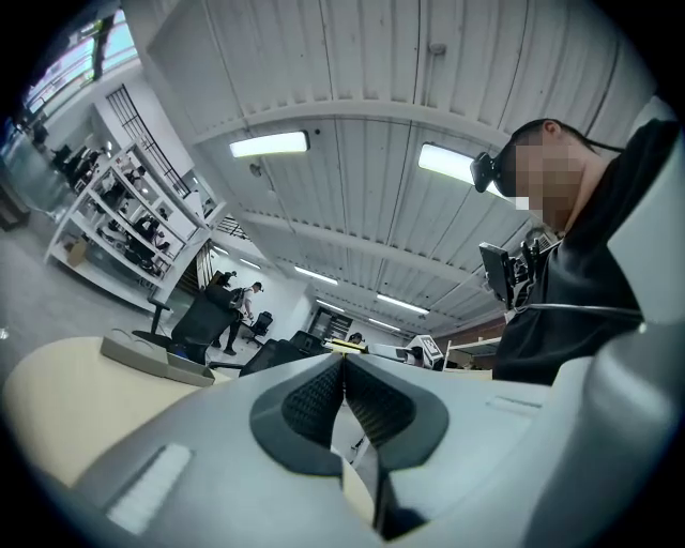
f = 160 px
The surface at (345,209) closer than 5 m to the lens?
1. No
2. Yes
2
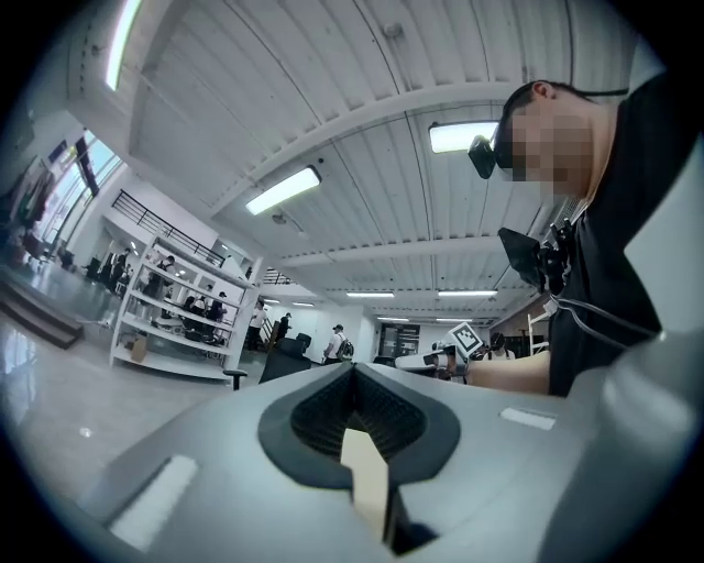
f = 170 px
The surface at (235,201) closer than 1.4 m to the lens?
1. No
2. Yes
1
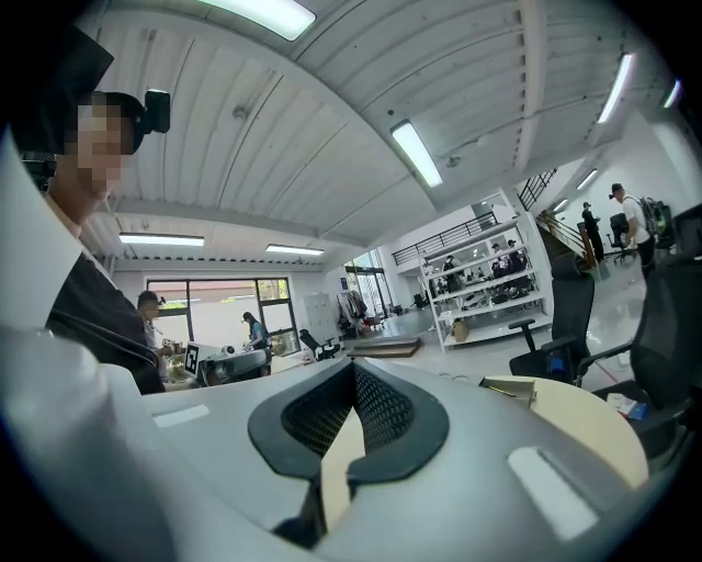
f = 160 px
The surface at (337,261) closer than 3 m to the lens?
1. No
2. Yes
1
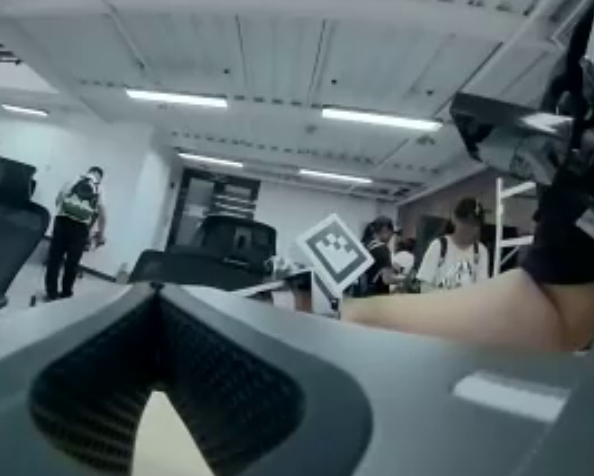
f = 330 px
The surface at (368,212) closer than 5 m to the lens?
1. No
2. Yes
1
